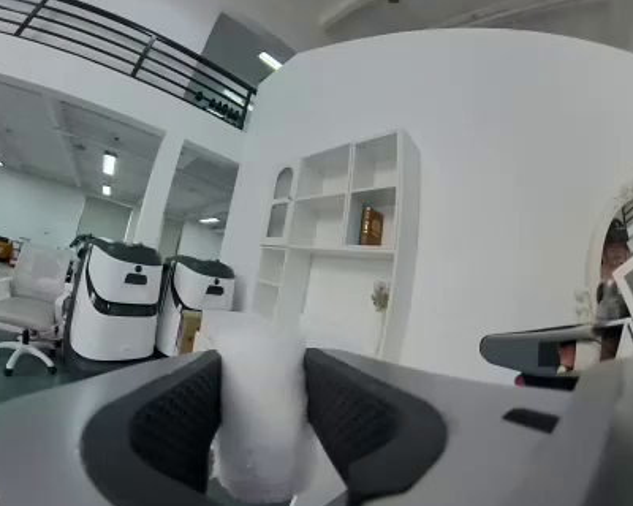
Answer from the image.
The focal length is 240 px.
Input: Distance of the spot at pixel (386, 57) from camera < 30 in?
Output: No
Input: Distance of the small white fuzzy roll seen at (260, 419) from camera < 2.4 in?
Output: No
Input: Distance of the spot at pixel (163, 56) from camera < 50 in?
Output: No
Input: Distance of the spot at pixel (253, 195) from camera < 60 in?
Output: No
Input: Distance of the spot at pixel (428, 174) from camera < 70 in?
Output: Yes
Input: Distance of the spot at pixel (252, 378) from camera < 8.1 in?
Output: Yes
